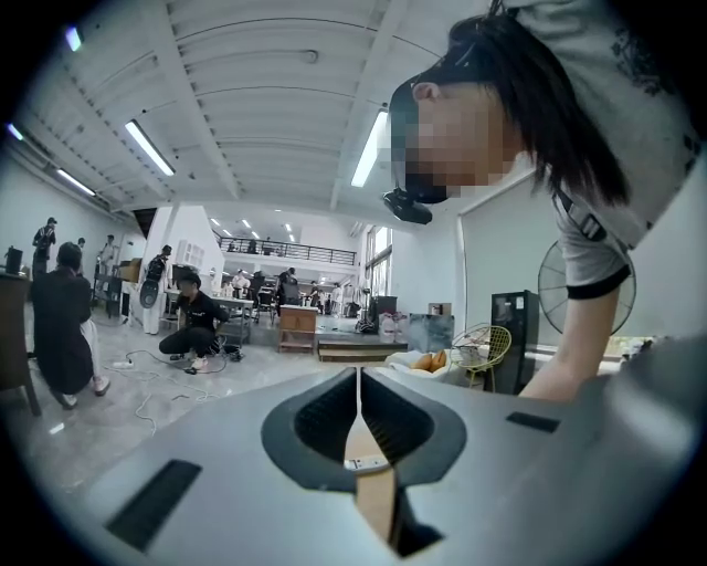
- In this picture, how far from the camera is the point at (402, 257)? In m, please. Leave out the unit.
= 4.133
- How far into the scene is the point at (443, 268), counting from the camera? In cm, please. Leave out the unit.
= 274.3
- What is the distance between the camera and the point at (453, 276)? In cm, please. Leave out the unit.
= 251.4
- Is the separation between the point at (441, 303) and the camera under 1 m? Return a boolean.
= False
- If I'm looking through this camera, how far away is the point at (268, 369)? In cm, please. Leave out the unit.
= 175.0
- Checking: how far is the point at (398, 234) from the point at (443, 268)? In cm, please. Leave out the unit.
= 202.0
